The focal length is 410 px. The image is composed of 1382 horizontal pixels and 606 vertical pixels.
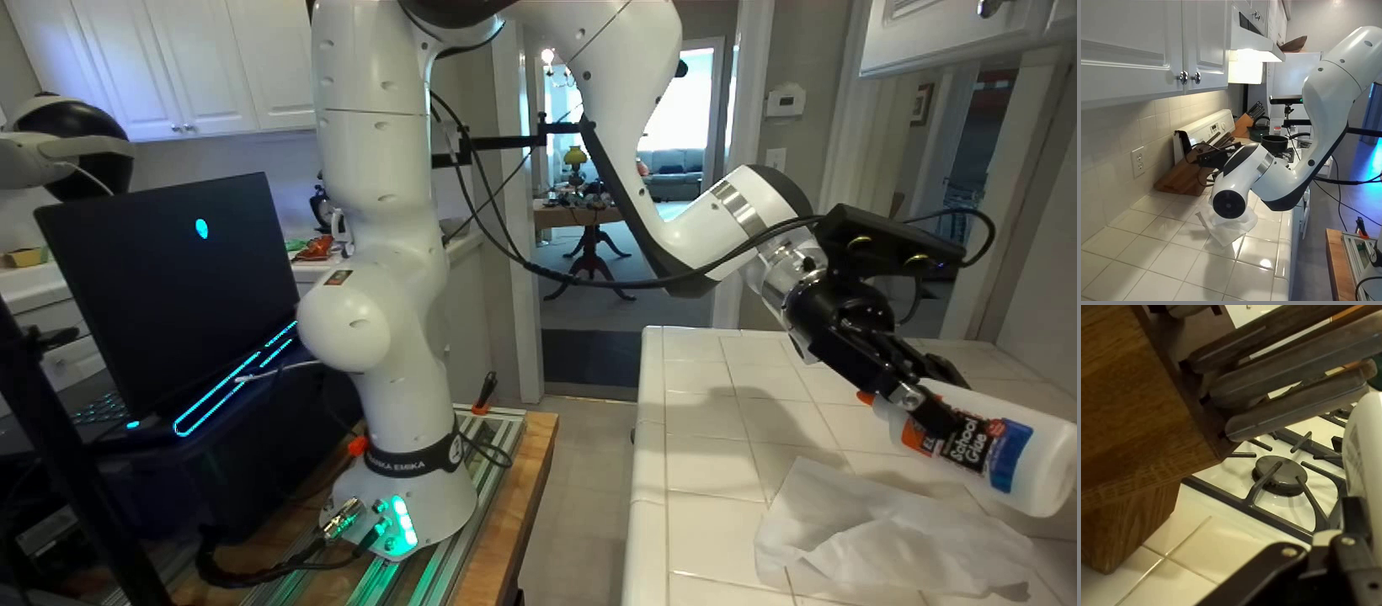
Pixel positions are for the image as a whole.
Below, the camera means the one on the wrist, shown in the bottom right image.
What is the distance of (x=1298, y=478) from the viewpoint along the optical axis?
55.1cm

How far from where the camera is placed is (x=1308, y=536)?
473mm

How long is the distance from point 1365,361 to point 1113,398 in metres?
0.163

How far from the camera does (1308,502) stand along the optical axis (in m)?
0.563

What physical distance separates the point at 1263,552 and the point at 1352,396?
5.88 inches

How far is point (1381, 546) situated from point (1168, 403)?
17.1 cm

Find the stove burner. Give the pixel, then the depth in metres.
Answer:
(1279, 475), 0.580 metres

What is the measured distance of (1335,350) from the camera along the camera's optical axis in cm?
23.1

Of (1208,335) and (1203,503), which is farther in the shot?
(1203,503)

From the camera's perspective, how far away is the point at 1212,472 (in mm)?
580

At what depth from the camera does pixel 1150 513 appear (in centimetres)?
38.3

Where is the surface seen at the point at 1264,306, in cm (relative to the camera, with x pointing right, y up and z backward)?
(5.4, 23.7, -65.8)

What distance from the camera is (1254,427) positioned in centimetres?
26.9

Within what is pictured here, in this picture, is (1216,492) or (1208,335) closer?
(1208,335)

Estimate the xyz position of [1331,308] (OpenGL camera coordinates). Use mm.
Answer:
(59, 87, -237)

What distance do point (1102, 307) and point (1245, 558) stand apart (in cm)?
19.4

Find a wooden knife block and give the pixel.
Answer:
[1083,421]

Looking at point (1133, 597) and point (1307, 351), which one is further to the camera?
point (1133, 597)

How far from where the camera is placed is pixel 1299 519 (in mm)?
519
